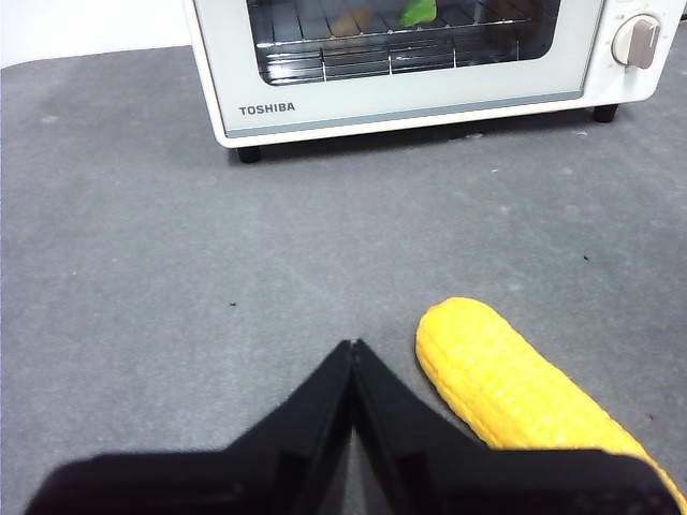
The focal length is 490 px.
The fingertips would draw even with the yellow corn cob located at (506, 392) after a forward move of 0.055 meters.
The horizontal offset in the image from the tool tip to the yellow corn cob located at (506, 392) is 0.059 meters right.
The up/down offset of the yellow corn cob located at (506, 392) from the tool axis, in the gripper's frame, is 0.045 meters down.
